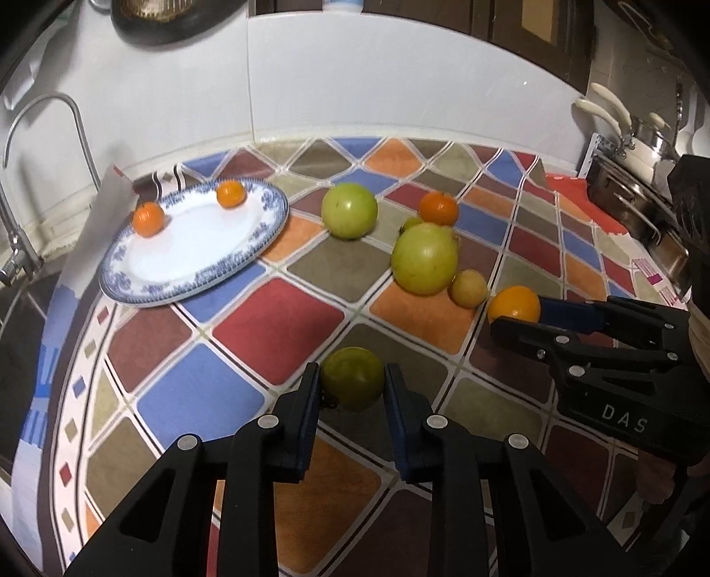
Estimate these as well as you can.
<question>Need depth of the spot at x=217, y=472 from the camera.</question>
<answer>roughly 0.062 metres</answer>
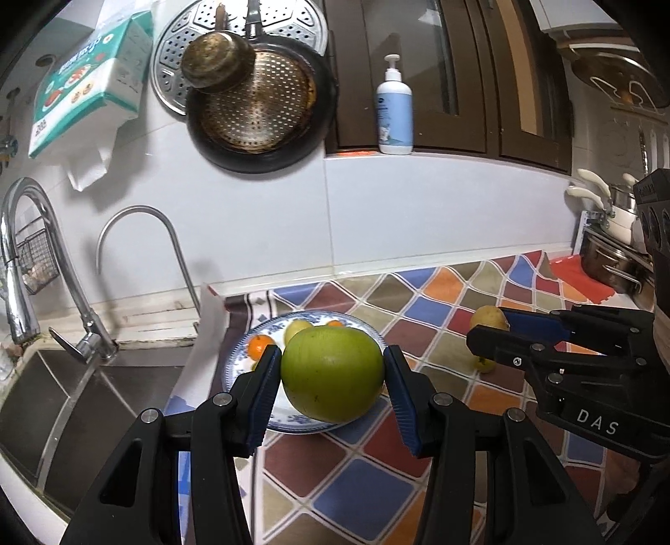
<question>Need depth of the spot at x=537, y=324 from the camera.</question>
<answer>roughly 0.123 metres</answer>
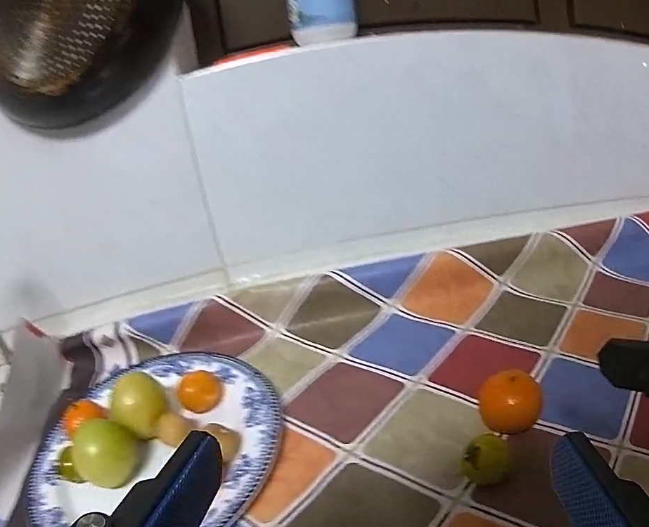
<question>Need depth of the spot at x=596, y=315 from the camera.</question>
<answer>roughly 0.326 metres</answer>
